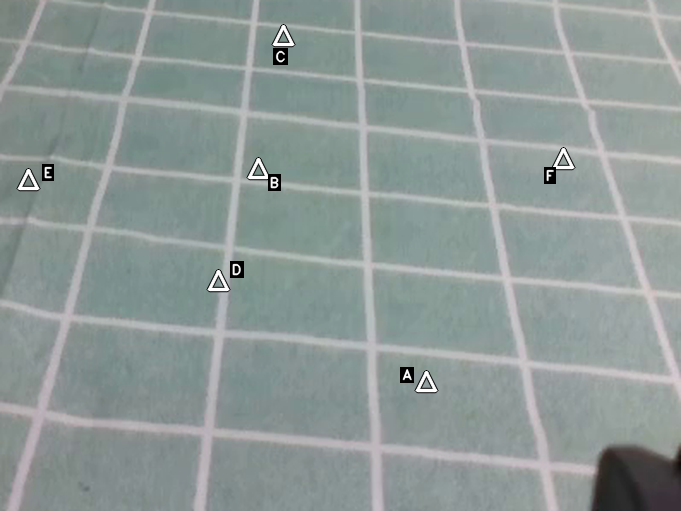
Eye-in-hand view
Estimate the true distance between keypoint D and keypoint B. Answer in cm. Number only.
6
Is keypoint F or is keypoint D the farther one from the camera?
keypoint F
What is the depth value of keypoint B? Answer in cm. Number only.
38
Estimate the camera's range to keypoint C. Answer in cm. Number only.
45
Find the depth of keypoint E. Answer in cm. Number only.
36
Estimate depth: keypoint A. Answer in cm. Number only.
32
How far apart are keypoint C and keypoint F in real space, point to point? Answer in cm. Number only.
13
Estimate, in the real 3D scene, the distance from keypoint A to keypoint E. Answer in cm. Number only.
16
